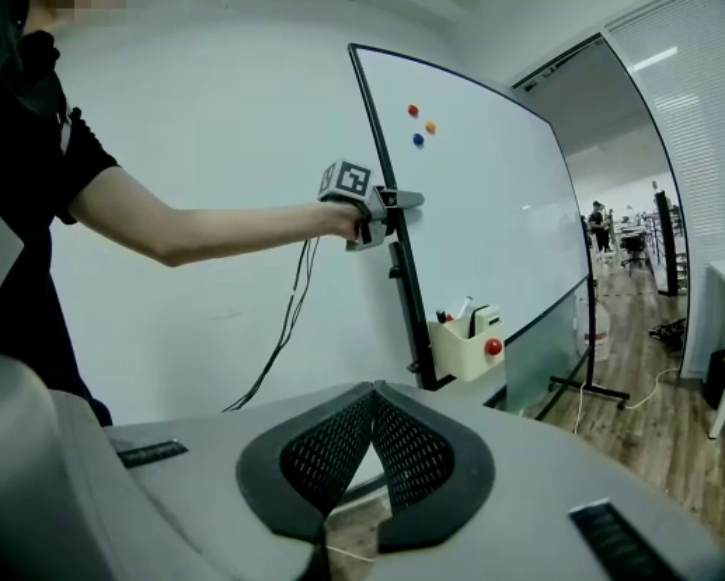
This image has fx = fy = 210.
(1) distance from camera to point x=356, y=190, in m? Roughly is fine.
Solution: I'd say 0.32 m.
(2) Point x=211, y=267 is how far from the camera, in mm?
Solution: I'd say 647 mm.
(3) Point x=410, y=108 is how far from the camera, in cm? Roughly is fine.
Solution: The depth is 39 cm.
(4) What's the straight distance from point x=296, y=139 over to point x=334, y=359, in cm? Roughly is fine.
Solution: Roughly 91 cm in a straight line.
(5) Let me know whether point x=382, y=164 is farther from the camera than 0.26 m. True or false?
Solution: True
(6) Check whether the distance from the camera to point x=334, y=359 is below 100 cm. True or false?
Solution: True
